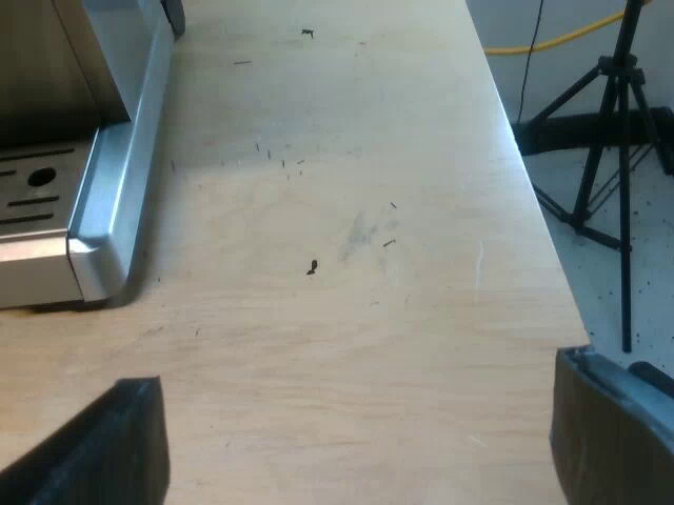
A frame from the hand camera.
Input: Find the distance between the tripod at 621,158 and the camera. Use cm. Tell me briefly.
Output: The camera is separated from the tripod at 621,158 by 125 centimeters.
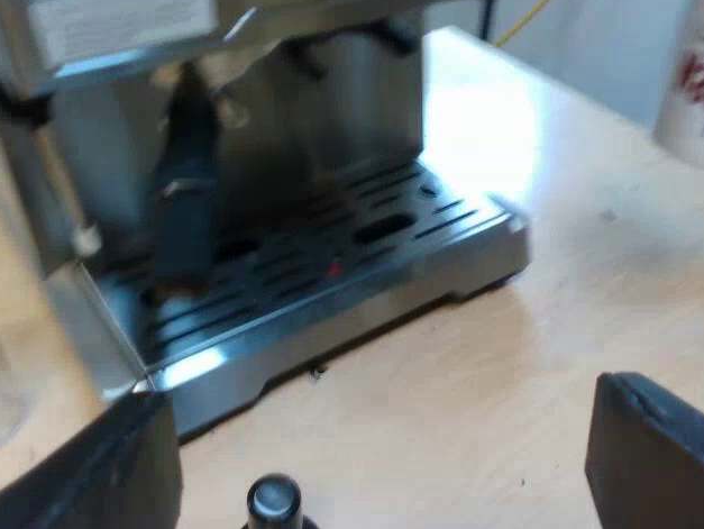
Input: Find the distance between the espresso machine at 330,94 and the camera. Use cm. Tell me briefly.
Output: The camera is separated from the espresso machine at 330,94 by 49 centimeters.
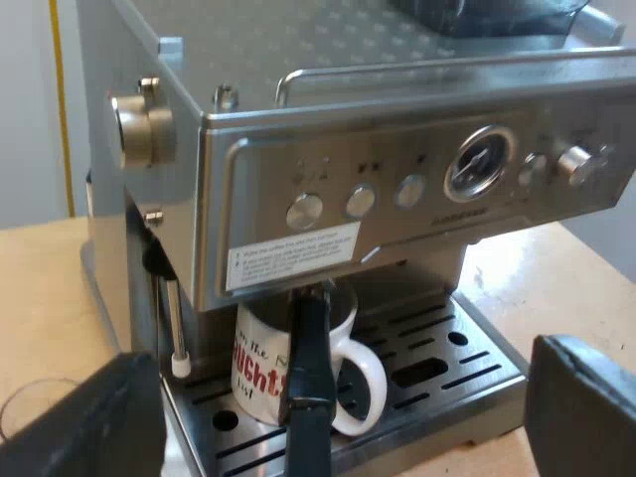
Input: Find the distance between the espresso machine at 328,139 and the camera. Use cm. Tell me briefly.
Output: The camera is separated from the espresso machine at 328,139 by 25 centimeters.
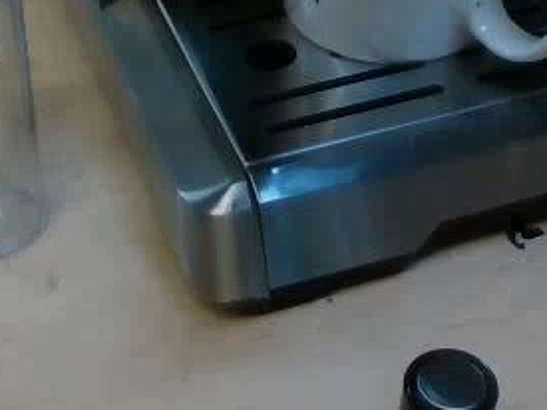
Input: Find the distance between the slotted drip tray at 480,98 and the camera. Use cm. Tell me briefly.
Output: The camera is separated from the slotted drip tray at 480,98 by 42 centimeters.
